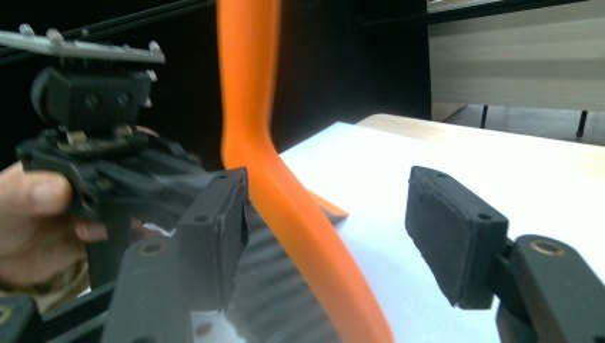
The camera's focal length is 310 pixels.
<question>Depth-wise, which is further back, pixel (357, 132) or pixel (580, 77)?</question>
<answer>Pixel (580, 77)</answer>
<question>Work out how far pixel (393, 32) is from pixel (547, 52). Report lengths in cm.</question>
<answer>Approximately 58.7 centimeters</answer>
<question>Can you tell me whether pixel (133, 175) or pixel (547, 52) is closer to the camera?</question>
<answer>Pixel (133, 175)</answer>
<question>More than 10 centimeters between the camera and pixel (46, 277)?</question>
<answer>Yes</answer>
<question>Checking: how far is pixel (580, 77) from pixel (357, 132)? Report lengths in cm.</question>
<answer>Approximately 107.7 centimeters</answer>
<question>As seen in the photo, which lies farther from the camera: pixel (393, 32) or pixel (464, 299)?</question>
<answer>Pixel (393, 32)</answer>
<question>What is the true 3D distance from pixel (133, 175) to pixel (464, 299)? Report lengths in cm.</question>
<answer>Approximately 15.6 centimeters</answer>
